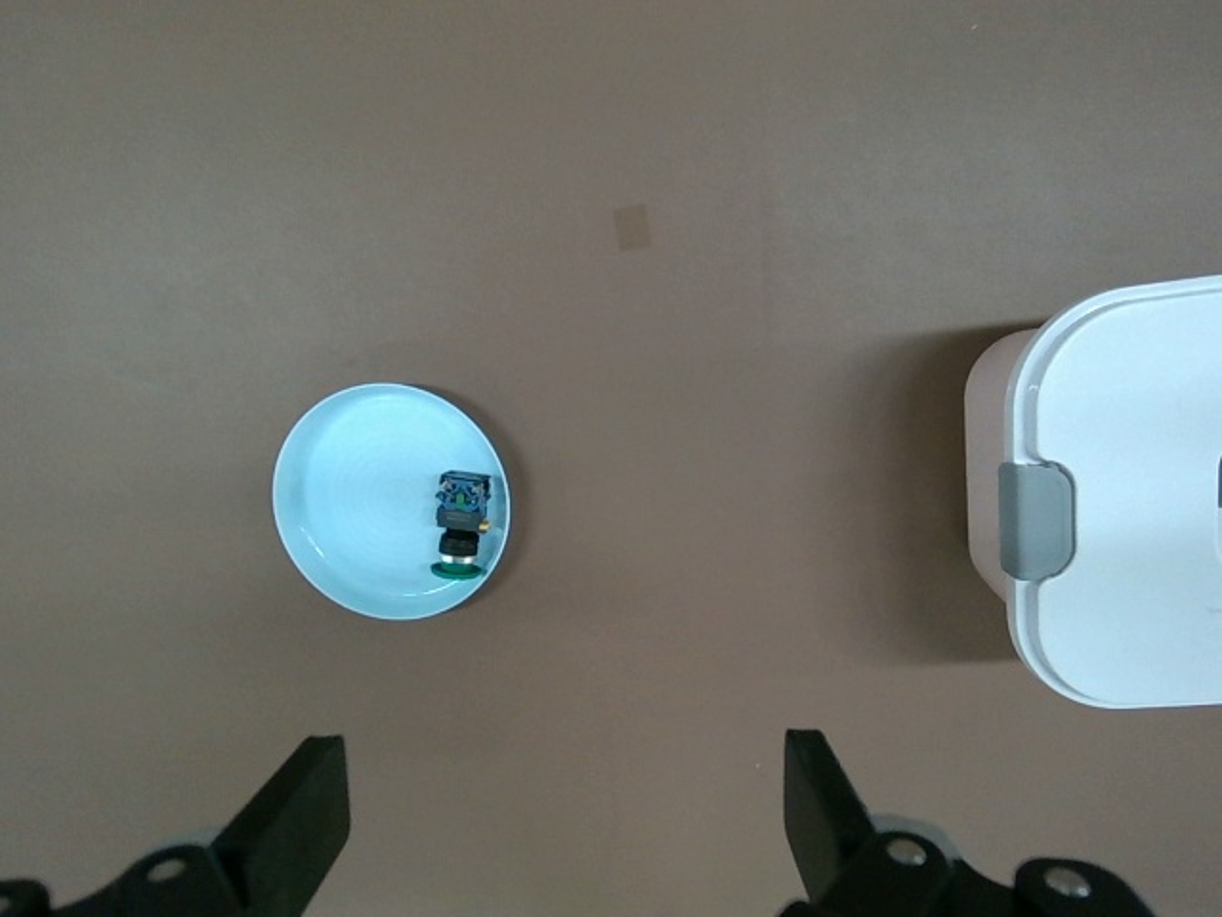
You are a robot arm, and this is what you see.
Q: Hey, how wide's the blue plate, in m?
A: 0.184
